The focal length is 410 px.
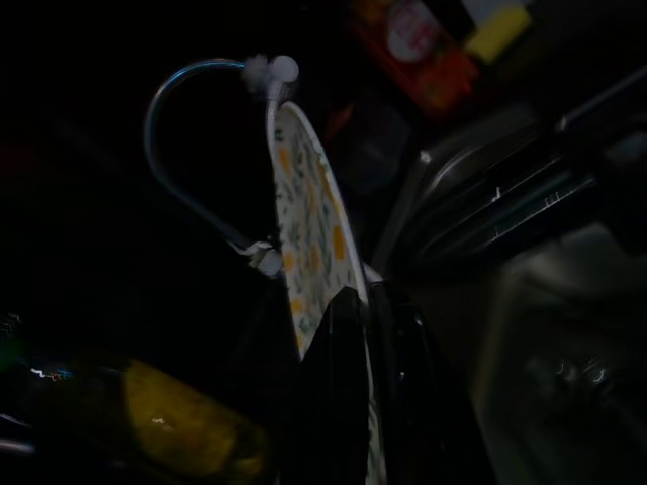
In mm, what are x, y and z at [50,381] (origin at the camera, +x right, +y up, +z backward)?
(-232, -117, -340)

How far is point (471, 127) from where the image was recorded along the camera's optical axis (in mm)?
554

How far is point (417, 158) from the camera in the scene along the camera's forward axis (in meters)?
0.622

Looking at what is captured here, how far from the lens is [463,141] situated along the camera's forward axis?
22.23 inches

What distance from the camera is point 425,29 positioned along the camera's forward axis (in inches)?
21.73

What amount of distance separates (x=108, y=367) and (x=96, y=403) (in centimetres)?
3.1

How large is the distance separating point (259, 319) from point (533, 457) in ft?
1.128

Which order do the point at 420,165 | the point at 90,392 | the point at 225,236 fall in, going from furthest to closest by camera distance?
the point at 420,165
the point at 225,236
the point at 90,392

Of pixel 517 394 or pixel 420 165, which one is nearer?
pixel 517 394

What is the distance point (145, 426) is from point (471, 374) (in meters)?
0.391

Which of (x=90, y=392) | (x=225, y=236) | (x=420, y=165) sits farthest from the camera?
(x=420, y=165)

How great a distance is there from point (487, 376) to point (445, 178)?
268 millimetres

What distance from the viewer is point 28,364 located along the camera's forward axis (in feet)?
1.108

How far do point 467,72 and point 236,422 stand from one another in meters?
0.533

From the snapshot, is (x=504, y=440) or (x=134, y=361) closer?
(x=134, y=361)

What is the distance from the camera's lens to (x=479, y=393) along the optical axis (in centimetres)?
52.7

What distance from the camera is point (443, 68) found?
570 mm

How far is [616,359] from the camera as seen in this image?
0.443m

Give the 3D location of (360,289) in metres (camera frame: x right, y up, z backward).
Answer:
(0.007, -0.012, -0.100)

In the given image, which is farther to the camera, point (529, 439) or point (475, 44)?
point (475, 44)

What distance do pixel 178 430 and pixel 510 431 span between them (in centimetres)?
36.6

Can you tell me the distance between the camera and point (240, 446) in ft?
1.381

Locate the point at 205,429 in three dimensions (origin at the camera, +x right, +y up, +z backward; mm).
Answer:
(-123, -187, -406)
